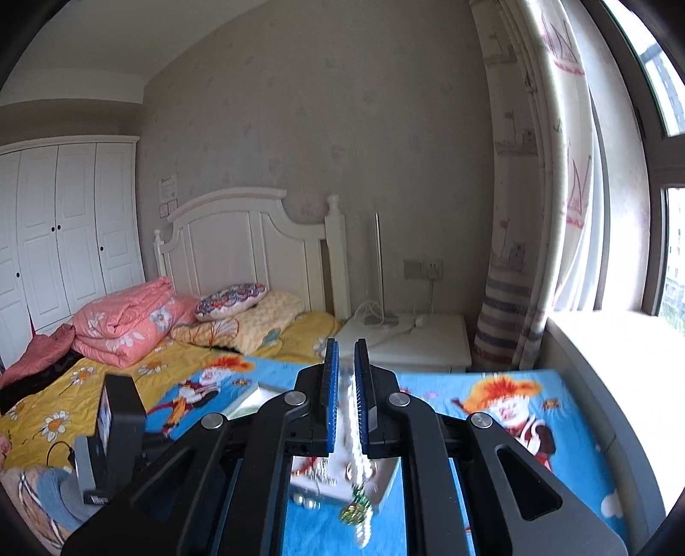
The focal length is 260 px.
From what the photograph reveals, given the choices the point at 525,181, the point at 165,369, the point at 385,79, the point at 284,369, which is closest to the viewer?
the point at 284,369

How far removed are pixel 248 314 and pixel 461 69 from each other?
1.494 m

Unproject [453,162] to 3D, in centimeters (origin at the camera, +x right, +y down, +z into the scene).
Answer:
(46.1, -51.2, 96.8)

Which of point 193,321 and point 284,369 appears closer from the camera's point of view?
point 284,369

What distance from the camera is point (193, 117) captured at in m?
1.340

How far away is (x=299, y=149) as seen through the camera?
46.16 inches

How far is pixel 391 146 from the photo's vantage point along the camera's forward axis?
1.035 m

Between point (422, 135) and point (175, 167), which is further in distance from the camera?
point (175, 167)

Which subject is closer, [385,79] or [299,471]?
[299,471]

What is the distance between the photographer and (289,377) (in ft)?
1.747

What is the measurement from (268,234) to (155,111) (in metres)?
1.733

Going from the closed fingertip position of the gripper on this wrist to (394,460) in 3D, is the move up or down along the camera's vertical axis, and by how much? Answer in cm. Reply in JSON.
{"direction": "down", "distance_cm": 20.6}

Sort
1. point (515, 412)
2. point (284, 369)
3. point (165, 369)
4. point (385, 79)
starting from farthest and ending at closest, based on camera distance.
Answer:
point (385, 79) → point (165, 369) → point (284, 369) → point (515, 412)

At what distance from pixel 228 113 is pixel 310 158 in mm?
694

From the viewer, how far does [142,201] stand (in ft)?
5.609

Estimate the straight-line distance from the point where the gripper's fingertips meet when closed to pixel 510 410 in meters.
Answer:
0.395

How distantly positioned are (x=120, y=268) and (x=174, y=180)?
0.959 meters

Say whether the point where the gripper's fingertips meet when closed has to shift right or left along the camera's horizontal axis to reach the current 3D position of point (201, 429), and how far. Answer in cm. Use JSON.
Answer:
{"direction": "left", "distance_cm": 4.3}

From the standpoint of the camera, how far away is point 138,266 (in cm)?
185.9

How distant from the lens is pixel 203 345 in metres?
1.024

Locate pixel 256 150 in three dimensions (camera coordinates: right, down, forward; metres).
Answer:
(-0.477, -0.719, 1.246)

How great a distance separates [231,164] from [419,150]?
40.90 inches

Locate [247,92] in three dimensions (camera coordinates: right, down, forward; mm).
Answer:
(-570, -1119, 1176)

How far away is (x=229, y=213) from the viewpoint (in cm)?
135.4

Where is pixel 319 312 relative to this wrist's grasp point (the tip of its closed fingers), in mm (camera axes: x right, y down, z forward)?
(-122, 108, 1138)

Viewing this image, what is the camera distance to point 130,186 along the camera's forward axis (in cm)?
163.3

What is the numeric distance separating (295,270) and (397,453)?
1273 mm
